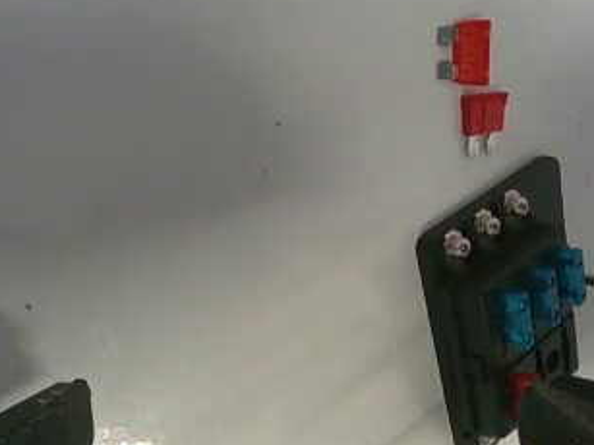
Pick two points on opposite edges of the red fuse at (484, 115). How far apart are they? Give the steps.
True size ≈ 1.9 cm
Endpoints: (484, 91), (484, 151)
Apparent size = 151 − 91 = 60 px
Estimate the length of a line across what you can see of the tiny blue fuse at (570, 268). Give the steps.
True size ≈ 1.9 cm
Endpoints: (568, 248), (574, 305)
Apparent size = √((574 − 568)² + (305 − 248)²) = 57 px
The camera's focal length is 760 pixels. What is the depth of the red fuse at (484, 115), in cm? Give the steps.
Depth = focal length × true size ÷ apparent size = 760 × 1.9 ÷ 60 = 24.1 cm
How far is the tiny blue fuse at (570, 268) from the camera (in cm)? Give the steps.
Depth = focal length × true size ÷ apparent size = 760 × 1.9 ÷ 57 = 25.3 cm
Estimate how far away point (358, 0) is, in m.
0.194
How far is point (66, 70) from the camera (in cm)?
14.9
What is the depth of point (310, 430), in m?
0.214
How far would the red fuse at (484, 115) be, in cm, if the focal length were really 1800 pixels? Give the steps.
Depth = focal length × true size ÷ apparent size = 1800 × 1.9 ÷ 60 = 57.0 cm
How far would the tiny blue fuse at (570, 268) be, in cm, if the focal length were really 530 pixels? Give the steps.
Depth = focal length × true size ÷ apparent size = 530 × 1.9 ÷ 57 = 17.7 cm
